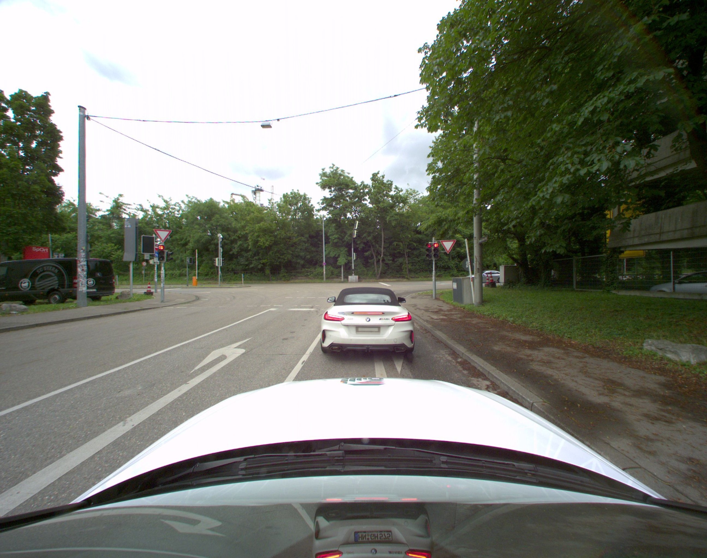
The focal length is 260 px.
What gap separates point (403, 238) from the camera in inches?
1580

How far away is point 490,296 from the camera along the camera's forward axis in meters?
13.2

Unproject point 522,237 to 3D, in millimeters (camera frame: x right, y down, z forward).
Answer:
(11413, -2710, 18406)

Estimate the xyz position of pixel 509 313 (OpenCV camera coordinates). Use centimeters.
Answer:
(495, 117, 863)

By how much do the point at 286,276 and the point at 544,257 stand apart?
3287cm

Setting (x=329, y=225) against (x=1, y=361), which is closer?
(x=1, y=361)

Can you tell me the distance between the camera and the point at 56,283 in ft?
42.8

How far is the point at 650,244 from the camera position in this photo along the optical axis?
11.0m

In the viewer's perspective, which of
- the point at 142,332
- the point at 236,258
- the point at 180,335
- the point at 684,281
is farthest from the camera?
the point at 236,258

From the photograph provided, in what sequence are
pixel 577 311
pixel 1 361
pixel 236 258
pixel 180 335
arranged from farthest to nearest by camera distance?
pixel 236 258, pixel 577 311, pixel 180 335, pixel 1 361

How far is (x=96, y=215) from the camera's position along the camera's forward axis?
4757 cm

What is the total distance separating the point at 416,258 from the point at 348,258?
34.5 ft

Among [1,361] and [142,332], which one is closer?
[1,361]

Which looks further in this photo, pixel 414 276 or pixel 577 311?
pixel 414 276

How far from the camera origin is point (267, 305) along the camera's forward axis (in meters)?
13.6

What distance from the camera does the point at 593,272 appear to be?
62.8 ft

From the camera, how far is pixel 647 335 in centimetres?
510

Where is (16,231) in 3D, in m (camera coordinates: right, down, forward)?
(-21.30, -2.84, 16.49)

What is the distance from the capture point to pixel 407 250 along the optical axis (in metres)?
39.9

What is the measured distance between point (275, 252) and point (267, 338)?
115ft

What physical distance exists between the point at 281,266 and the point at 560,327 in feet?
123

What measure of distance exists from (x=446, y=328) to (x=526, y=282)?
14.4m

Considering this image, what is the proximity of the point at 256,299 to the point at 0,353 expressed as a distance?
38.1ft
